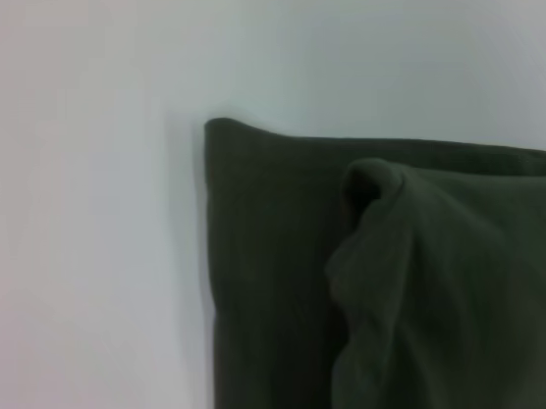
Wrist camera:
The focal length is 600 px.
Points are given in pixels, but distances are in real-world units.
Find the distance between the point at (212, 279) and the point at (90, 271). Answer in a sentence. -> Measured point to point, the point at (212, 279) and the point at (90, 271) are 0.038m apart.
How far back from the lens is the point at (157, 28)? Answer in a sentence. -> Measured from the camera, the point at (157, 28) is 0.217m away.
Not the pixel distance, the real one: how far is the point at (122, 25) from the point at (102, 337)? Answer in a sentence. -> The vector from the point at (122, 25) to the point at (102, 337) has a length of 0.108m.
distance from camera to the point at (212, 279)? Answer in a sentence. -> The camera depth at the point at (212, 279) is 0.196m.
distance camera the point at (229, 188)
Answer in a sentence. -> The distance from the camera to the point at (229, 188) comes out to 0.207m.
Now determine: the point at (90, 271) or the point at (122, 25), which is farther from the camera? Answer in a sentence. -> From the camera's viewpoint, the farther of the point at (90, 271) and the point at (122, 25) is the point at (122, 25).
Camera distance of the point at (273, 302)? Answer in a sentence. -> The depth of the point at (273, 302) is 0.201m.
